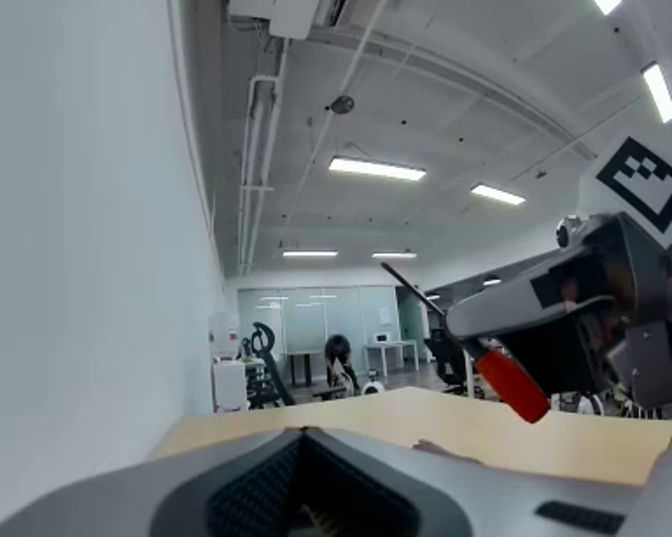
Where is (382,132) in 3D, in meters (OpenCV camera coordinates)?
(0.629, -1.785, 3.339)

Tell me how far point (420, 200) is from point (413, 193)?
0.371 metres

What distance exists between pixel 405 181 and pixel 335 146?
5.221 feet

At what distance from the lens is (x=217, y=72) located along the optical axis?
5.911 feet

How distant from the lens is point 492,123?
3193 millimetres

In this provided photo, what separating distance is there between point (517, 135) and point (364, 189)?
254.1 cm

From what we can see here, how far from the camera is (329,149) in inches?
139.60

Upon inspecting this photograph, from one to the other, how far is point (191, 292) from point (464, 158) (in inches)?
169.98

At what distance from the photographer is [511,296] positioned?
0.150 m

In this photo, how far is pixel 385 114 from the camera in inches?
119.41

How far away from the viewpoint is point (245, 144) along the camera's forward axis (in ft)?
6.920

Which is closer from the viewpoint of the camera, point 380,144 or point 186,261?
point 186,261

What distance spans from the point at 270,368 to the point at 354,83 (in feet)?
9.302

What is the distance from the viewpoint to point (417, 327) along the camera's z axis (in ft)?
19.841

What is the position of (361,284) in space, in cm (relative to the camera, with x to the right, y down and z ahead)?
(57.7, 34.9, 597.7)

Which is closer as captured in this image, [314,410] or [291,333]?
[314,410]

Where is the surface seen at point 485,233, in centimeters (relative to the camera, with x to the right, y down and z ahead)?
(334.3, -82.9, 567.4)

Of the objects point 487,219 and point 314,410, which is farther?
point 487,219

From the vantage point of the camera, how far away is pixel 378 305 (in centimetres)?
597.4

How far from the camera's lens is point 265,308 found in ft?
16.958

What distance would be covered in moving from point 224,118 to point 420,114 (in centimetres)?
230.3

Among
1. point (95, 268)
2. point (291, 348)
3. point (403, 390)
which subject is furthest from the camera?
point (291, 348)

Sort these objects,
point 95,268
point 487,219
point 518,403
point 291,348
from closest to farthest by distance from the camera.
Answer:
1. point 518,403
2. point 95,268
3. point 291,348
4. point 487,219
